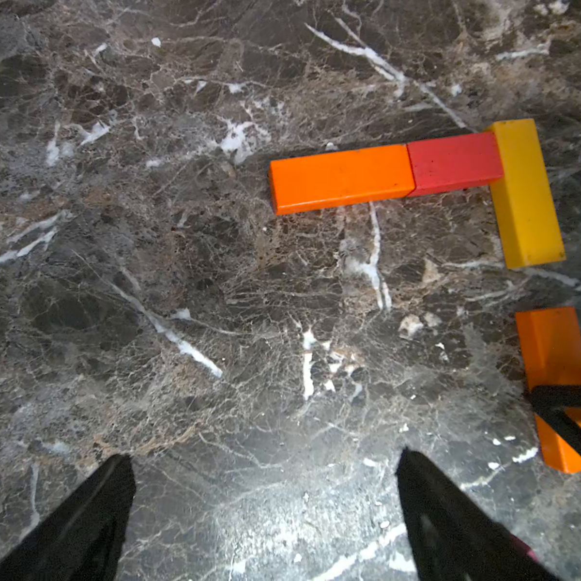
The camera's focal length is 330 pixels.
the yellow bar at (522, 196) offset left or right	Right by 16.8 centimeters.
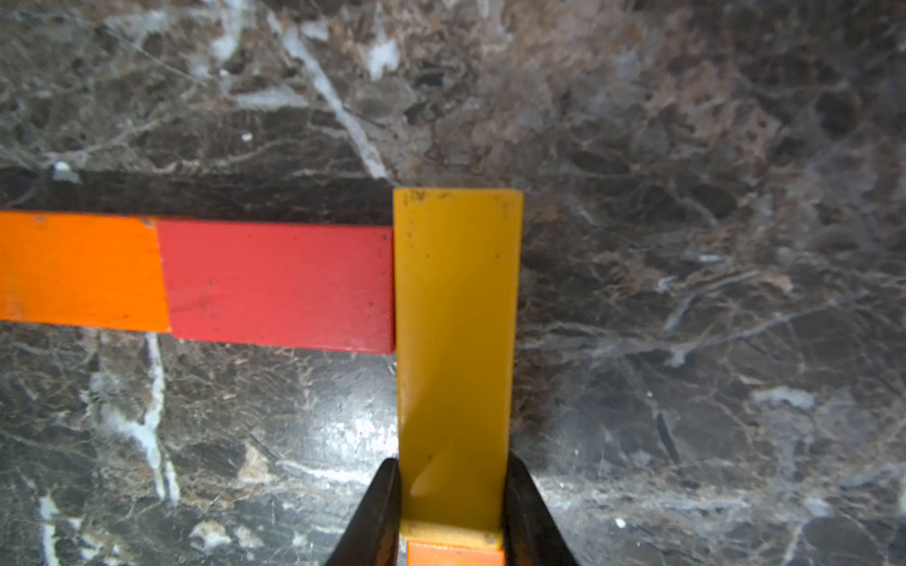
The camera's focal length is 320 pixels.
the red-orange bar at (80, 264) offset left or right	Left by 9.8 centimeters.
